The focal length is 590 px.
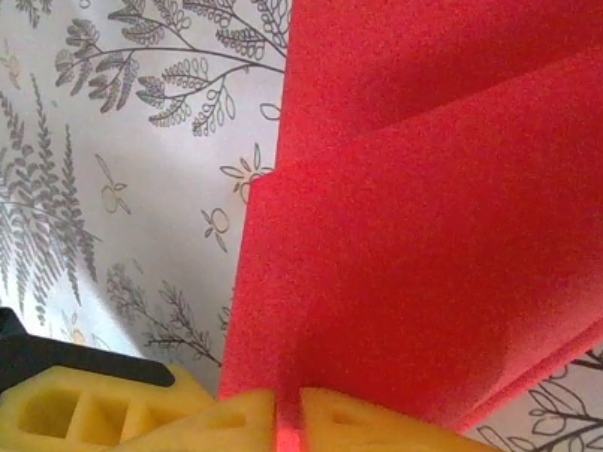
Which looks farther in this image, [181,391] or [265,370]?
[181,391]

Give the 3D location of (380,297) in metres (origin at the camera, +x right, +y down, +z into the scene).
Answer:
(0.011, 0.010, 0.084)

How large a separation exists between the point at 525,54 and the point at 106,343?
159mm

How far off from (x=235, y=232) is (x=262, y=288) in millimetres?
37

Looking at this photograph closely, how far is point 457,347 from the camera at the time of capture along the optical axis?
0.277ft

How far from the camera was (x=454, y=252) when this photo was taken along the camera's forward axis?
8.0 centimetres

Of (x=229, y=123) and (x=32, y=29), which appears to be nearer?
(x=229, y=123)

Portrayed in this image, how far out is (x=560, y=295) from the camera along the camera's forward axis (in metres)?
0.07

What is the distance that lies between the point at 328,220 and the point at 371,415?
0.03 m

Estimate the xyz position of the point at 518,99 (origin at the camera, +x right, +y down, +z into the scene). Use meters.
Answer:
(0.027, -0.016, 0.072)

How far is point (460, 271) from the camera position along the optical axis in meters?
0.08

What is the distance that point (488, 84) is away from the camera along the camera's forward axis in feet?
0.25

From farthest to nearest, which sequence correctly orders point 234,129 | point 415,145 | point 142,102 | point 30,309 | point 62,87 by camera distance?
point 30,309, point 62,87, point 142,102, point 234,129, point 415,145

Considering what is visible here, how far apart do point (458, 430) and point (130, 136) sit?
0.10m

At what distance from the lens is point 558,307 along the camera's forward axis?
7.5 cm

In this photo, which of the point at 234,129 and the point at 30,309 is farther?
the point at 30,309

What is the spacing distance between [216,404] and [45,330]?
0.17 meters

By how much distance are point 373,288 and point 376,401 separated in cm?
2.0

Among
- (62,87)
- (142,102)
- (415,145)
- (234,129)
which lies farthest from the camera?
(62,87)

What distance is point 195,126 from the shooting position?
128 mm

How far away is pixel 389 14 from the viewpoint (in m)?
0.08

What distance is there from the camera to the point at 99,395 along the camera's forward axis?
122 millimetres

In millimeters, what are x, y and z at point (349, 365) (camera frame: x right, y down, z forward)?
(7, 21, 89)
